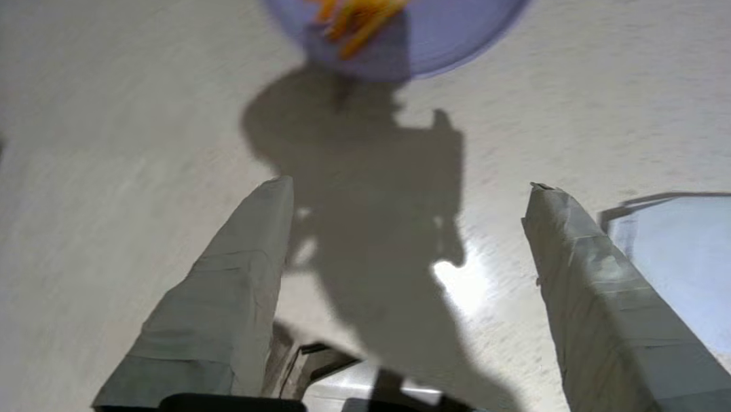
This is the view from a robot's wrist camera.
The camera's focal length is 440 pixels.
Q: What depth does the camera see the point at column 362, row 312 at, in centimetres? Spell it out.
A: thirty-two centimetres
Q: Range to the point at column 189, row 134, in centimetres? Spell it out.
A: thirty-two centimetres
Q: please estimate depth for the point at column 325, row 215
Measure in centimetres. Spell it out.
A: thirty-two centimetres
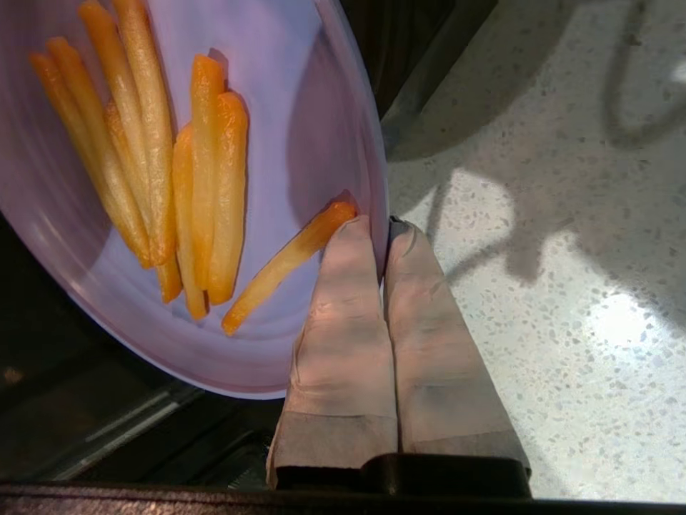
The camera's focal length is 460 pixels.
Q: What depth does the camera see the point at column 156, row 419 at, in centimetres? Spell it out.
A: twenty-six centimetres
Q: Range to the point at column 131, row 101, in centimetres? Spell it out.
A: sixteen centimetres
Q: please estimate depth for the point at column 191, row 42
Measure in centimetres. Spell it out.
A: fifteen centimetres
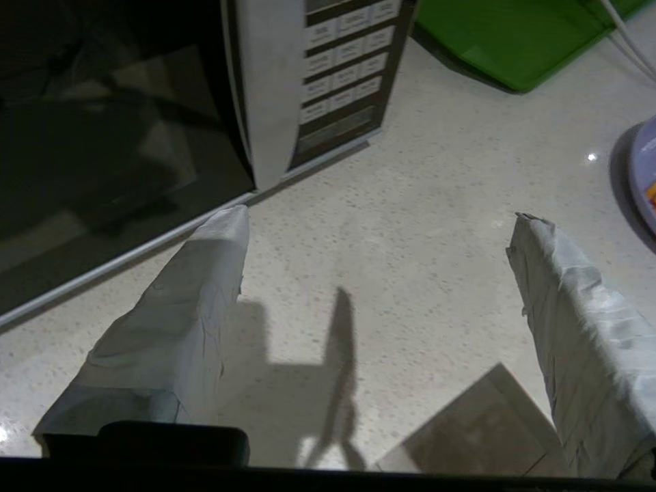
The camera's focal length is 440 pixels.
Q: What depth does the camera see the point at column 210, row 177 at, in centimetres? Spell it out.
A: twenty-nine centimetres
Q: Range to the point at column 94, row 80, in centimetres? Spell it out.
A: nineteen centimetres
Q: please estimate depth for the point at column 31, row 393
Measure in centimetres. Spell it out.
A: twenty-nine centimetres
